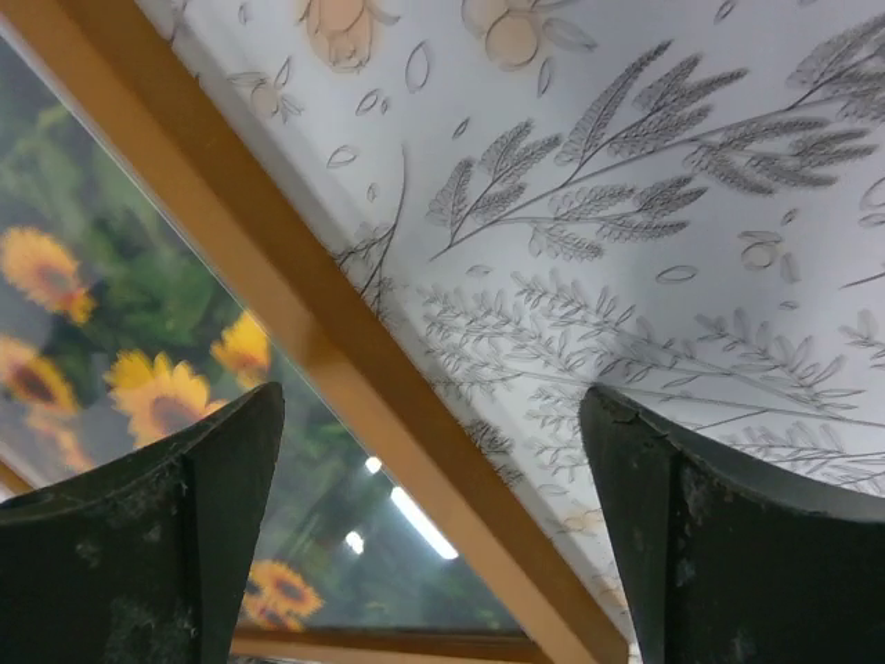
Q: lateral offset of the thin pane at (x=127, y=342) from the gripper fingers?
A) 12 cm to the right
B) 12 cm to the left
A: B) 12 cm to the left
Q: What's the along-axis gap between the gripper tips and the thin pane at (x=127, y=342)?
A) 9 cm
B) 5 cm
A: B) 5 cm
